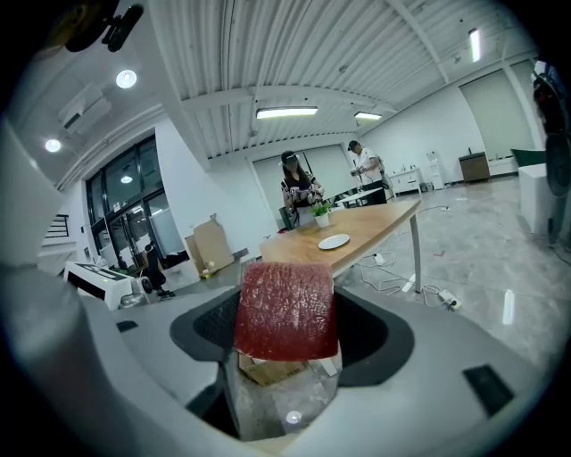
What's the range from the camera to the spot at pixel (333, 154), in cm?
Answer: Around 438.0 cm.
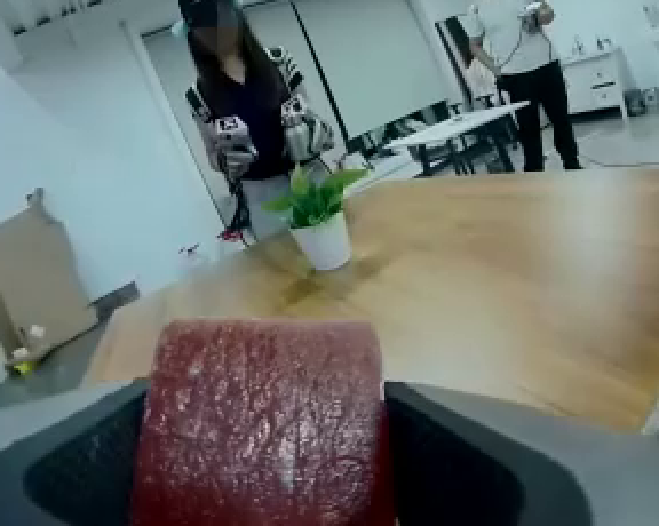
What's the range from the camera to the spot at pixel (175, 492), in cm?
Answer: Around 7.0 cm.
